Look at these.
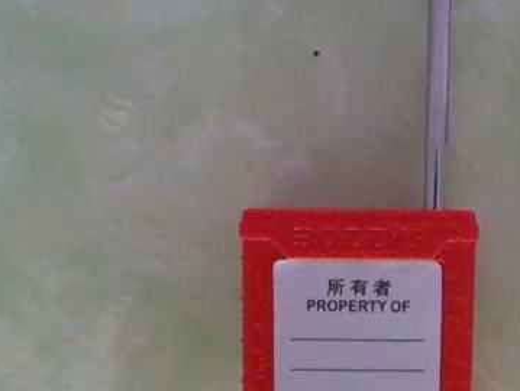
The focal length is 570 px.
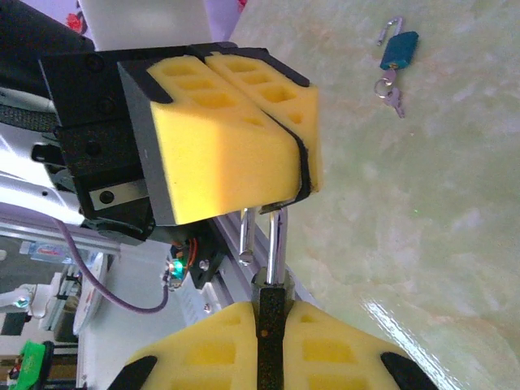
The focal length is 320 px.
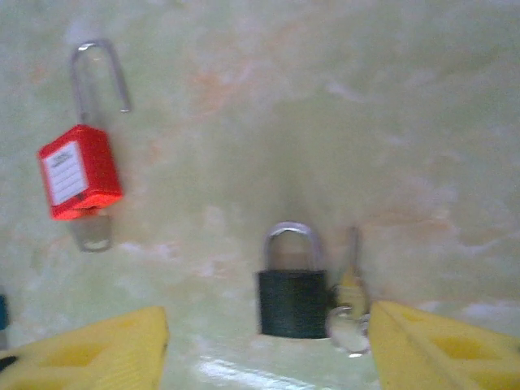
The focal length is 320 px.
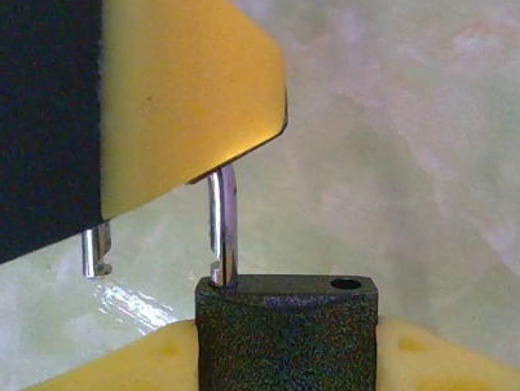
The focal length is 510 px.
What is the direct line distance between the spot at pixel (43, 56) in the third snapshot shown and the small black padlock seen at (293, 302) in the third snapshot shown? 238 millimeters
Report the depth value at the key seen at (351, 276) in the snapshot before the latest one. 140 millimeters
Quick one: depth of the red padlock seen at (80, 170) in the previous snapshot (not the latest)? 175 millimeters
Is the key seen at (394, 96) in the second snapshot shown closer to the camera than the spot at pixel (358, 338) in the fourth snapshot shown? No
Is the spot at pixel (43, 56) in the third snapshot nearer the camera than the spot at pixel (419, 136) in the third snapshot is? No
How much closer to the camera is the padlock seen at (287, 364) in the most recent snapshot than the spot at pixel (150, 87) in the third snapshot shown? 105 millimeters
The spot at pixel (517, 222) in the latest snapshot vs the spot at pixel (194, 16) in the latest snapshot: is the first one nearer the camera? No
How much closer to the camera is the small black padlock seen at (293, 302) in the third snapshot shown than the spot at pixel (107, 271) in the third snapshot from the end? 630 millimeters
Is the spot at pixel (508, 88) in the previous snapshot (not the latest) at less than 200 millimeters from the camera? Yes
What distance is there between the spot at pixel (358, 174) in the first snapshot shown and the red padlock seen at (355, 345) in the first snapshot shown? 35 millimeters
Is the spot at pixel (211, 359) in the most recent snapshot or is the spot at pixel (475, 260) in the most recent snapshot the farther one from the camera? The spot at pixel (475, 260) in the most recent snapshot
